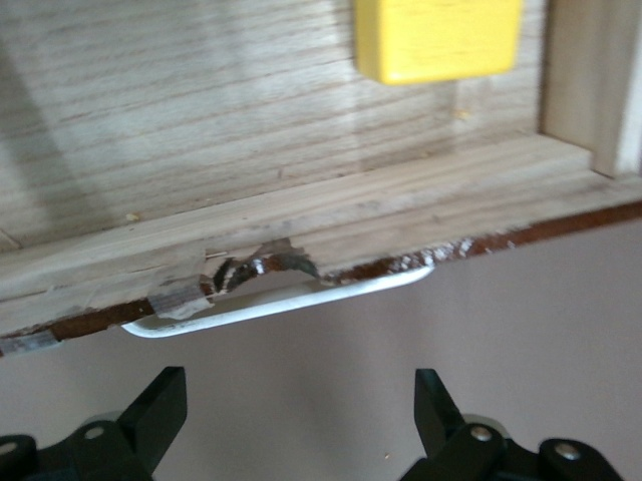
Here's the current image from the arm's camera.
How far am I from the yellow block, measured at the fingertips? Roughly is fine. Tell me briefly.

Looks like 142mm.

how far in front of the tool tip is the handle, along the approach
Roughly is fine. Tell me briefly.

Roughly 36mm ahead of the tips.

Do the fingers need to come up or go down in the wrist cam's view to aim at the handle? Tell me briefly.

Up in the wrist-cam view.

